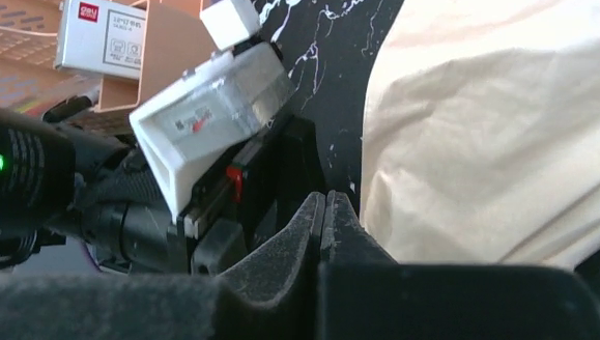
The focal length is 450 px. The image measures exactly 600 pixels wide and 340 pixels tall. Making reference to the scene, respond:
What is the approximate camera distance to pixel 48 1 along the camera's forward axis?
0.566m

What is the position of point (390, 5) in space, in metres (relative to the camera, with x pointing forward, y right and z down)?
(0.302, 0.063, -0.114)

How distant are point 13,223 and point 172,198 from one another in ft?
0.210

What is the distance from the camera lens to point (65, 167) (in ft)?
0.691

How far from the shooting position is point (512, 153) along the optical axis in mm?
162

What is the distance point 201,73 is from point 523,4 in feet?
0.401

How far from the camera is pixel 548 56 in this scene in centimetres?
14.7

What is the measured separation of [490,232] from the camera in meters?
0.167

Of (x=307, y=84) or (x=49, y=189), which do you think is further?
(x=307, y=84)

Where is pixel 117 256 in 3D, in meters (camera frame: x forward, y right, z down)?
(0.234, -0.089, 0.042)

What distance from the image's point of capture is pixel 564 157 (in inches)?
6.19

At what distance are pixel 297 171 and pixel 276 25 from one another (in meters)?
0.179

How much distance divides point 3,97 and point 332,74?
0.409 meters

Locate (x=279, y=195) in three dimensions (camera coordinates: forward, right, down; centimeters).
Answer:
(26.4, -1.1, 1.4)

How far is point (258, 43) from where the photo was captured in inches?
7.31

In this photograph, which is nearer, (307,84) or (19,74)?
(307,84)

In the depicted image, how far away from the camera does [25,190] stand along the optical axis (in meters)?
0.189

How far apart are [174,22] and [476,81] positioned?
27.3cm

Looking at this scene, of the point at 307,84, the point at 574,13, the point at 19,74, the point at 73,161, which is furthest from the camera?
the point at 19,74

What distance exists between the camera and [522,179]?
16.3 centimetres

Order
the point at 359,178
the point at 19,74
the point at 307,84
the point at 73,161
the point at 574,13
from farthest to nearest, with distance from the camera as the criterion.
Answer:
1. the point at 19,74
2. the point at 307,84
3. the point at 359,178
4. the point at 73,161
5. the point at 574,13

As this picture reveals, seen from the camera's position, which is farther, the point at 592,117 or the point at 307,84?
the point at 307,84

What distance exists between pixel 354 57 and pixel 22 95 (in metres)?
0.421
